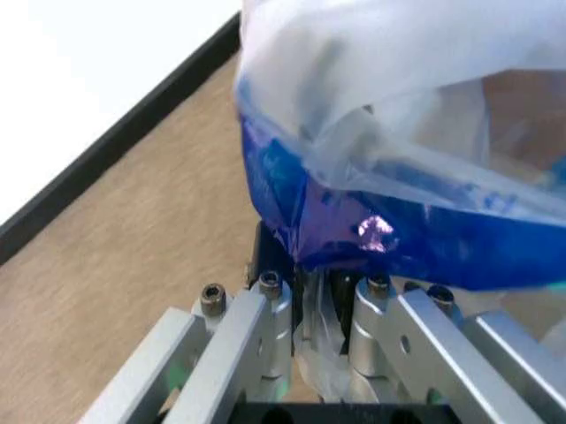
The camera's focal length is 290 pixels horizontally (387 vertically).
Report the depth value at the spot at x=179, y=103. Give it in inches. Answer in JSON.
=> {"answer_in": 18.7}
What depth does the camera see the spot at x=77, y=185 at? Give it in inches. Answer in JSON.
=> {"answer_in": 18.2}
how far between the spot at x=219, y=260 and the spot at x=35, y=250
Give it in inches. Answer in JSON.
=> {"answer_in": 12.4}
Guess how far the spot at x=35, y=250 is from the lens. Give it in inches. Answer in JSON.
=> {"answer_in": 18.2}
How far back from the lens is the spot at x=103, y=252? Give it in inches. Answer in JSON.
=> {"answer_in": 17.7}
Straight-line distance, the spot at x=179, y=103 to the spot at x=50, y=224? Give it in inches. Answer in JSON.
=> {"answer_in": 10.3}
